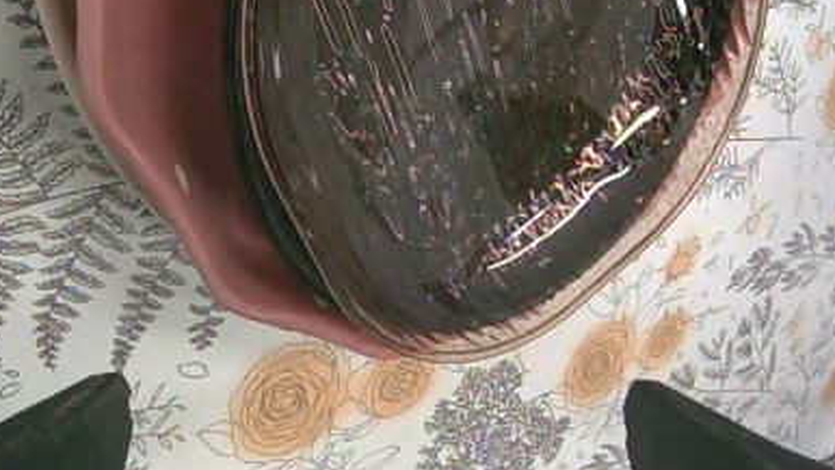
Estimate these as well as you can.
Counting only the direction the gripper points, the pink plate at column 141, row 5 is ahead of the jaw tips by 5.4 cm.
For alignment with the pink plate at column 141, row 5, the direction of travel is left.
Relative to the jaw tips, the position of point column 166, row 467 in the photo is lower.
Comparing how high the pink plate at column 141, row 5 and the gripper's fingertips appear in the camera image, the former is higher.
